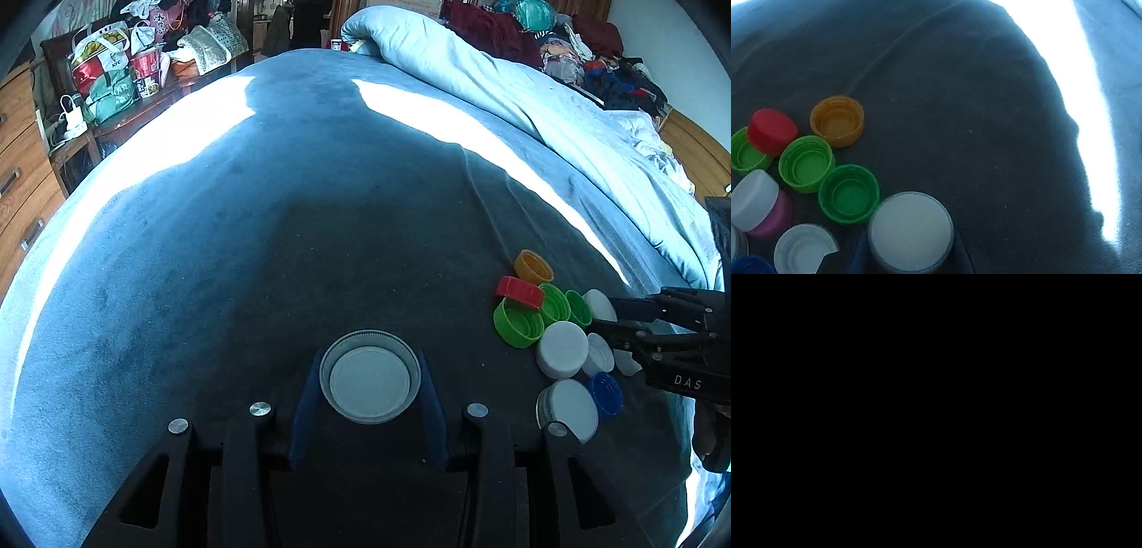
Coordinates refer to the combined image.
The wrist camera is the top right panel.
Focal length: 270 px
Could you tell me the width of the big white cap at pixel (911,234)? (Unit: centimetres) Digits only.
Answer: 3.7
